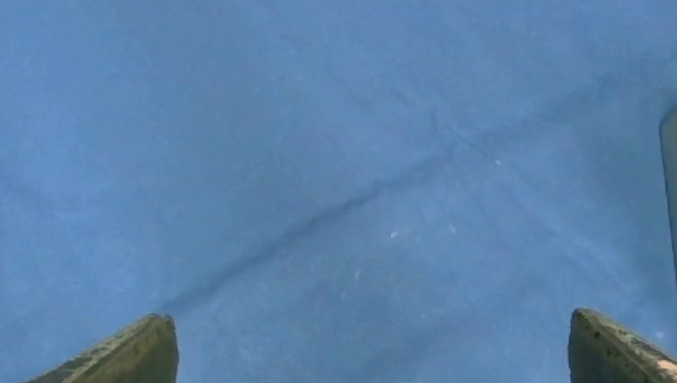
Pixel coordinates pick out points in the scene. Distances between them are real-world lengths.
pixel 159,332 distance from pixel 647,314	40.6 cm.
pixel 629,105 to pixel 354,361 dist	29.2 cm.
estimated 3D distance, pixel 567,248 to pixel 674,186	10.2 cm.
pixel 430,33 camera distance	51.0 cm.
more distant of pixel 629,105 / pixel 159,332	Pixel 629,105.
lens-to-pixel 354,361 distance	40.5 cm.
